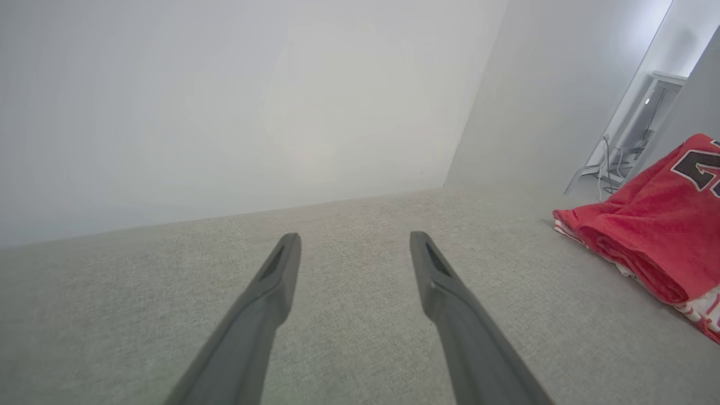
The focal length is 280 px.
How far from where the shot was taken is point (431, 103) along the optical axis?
583mm

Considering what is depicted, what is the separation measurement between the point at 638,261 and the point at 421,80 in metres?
0.431

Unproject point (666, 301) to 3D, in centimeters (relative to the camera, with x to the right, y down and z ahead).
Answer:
(31.1, 10.7, 26.1)

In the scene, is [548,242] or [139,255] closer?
[139,255]

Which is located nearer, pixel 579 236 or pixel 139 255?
pixel 139 255

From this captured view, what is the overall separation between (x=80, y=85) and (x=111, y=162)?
0.100m

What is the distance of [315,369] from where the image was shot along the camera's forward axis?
0.544 ft

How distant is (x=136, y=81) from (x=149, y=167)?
0.386 feet

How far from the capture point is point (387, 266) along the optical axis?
0.252 m

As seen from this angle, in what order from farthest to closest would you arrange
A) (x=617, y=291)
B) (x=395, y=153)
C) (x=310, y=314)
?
(x=395, y=153)
(x=617, y=291)
(x=310, y=314)

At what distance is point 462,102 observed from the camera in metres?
0.630

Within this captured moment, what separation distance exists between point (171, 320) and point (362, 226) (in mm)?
183

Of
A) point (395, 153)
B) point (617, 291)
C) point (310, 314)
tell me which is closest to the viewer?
point (310, 314)

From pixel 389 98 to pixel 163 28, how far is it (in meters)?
0.356

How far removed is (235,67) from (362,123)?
0.231 metres

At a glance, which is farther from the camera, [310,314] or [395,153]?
[395,153]

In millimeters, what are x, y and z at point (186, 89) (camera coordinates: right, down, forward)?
(-227, -142, 363)

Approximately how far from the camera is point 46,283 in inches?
7.81

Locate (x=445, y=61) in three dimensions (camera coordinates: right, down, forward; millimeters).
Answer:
(173, -266, 546)

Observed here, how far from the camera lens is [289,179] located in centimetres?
50.6

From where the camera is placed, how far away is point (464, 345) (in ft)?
0.222

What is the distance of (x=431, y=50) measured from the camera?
0.519 m

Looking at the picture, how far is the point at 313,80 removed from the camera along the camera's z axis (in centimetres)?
44.0
